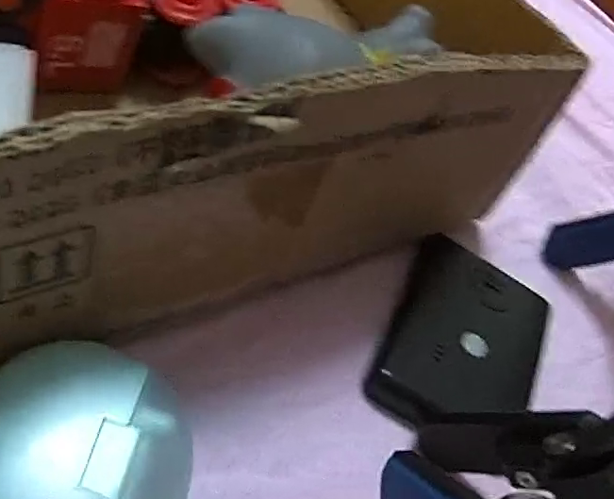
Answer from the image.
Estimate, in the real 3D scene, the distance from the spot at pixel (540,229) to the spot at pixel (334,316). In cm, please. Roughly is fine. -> 11 cm or so.
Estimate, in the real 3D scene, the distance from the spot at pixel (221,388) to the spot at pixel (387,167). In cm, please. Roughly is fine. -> 7 cm or so.
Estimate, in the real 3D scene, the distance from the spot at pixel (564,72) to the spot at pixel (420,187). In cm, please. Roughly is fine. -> 5 cm or so.
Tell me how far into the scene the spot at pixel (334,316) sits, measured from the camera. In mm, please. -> 206 mm from the camera.
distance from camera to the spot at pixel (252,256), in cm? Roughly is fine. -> Depth: 17 cm.
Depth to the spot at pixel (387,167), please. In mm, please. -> About 174 mm.
